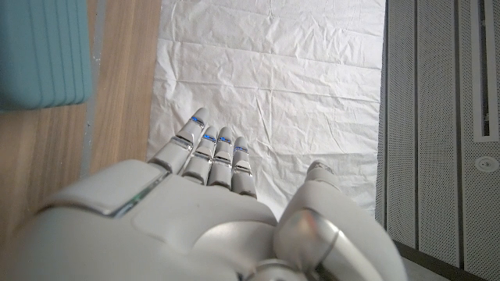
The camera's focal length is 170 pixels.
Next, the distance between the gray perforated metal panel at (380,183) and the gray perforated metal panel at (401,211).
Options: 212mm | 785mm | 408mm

212mm

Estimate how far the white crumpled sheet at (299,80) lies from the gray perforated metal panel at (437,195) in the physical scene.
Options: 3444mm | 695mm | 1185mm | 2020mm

1185mm

